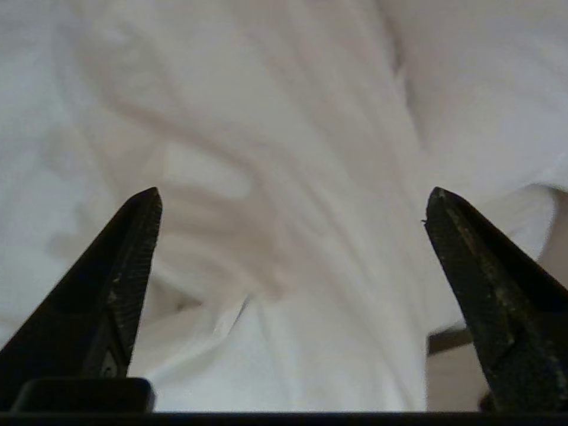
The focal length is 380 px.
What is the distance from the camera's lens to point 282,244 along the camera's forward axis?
1.002ft

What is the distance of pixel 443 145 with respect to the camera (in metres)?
0.462

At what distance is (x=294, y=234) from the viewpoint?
312mm

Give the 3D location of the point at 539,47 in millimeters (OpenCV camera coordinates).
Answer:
(293, -190, 443)

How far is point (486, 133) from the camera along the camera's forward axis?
0.457 metres

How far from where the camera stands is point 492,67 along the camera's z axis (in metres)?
0.448

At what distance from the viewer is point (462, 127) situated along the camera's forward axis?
45.8cm

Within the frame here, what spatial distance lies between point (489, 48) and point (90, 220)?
461 mm

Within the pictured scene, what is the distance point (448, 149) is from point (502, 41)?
0.135 meters

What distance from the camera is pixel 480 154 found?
46.2cm

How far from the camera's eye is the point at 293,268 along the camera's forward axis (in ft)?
0.998

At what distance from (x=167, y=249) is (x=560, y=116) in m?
0.468

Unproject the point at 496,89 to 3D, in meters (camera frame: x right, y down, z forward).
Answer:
(0.248, -0.145, 0.450)
